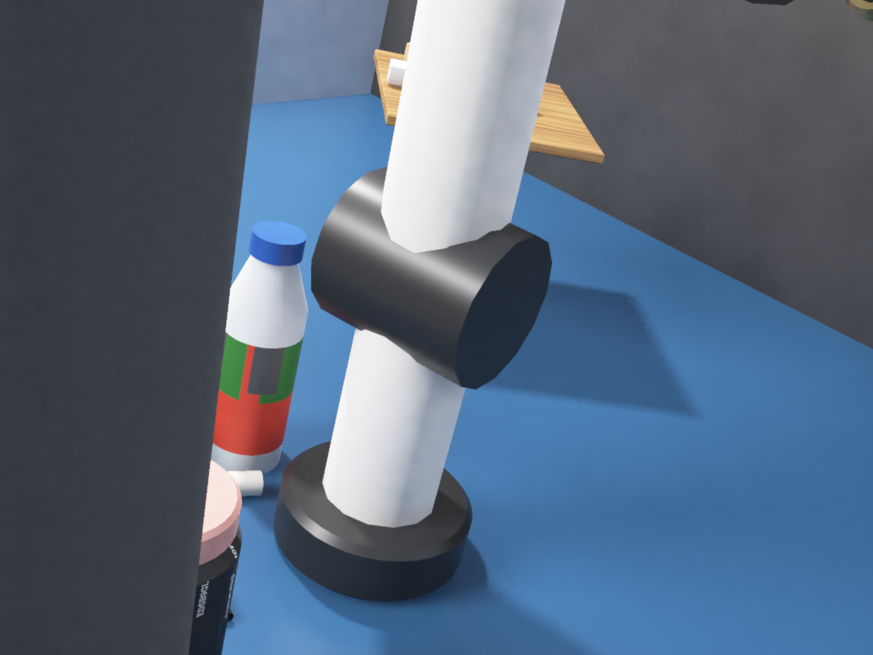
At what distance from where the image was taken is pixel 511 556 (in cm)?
66.2

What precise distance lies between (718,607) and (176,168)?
579mm

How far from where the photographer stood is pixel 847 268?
104.9 cm

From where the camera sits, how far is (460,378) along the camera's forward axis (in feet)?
1.774

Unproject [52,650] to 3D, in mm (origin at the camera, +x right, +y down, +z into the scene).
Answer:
(-62, 52, 184)

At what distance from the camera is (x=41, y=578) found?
176 millimetres

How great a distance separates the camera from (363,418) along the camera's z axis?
0.579 metres

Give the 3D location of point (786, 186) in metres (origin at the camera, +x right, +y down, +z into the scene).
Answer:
(0.329, -0.132, 1.071)

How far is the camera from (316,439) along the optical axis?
72.2cm

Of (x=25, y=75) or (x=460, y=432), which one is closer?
(x=25, y=75)

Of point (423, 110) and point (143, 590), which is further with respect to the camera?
point (423, 110)

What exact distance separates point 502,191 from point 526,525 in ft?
0.823

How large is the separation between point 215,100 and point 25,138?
0.084 ft

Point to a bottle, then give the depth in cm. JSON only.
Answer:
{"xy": [261, 350], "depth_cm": 63.2}

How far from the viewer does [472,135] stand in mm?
498

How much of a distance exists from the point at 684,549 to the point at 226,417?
0.293 m

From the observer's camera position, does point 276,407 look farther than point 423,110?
Yes

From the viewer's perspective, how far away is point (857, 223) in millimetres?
1033
